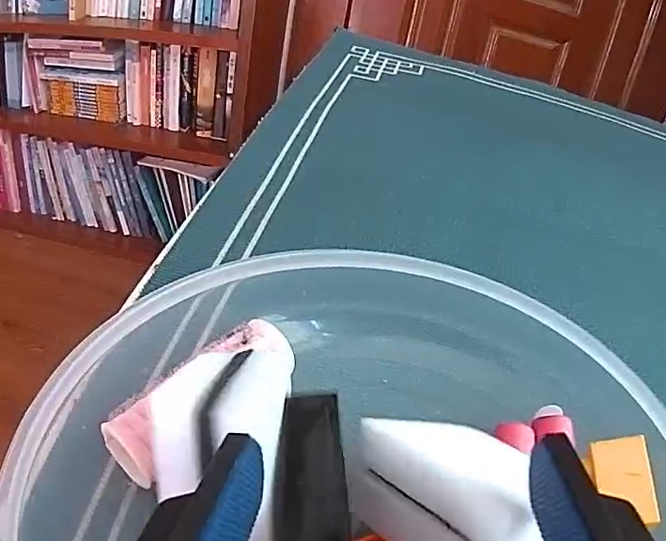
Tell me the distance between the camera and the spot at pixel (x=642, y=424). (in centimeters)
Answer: Roughly 17.9 centimeters.
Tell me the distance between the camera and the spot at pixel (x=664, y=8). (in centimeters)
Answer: Roughly 96.7 centimeters.
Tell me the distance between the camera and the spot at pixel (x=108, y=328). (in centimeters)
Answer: Roughly 18.0 centimeters.
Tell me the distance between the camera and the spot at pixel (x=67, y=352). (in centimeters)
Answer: Roughly 111.5 centimeters.
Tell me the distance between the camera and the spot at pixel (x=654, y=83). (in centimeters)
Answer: Roughly 106.0 centimeters.
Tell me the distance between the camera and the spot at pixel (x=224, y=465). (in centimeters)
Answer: Roughly 10.2 centimeters.
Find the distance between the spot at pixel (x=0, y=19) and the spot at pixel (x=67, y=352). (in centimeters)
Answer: Roughly 79.2 centimeters.
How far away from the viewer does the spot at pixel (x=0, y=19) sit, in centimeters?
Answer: Roughly 110.3 centimeters.
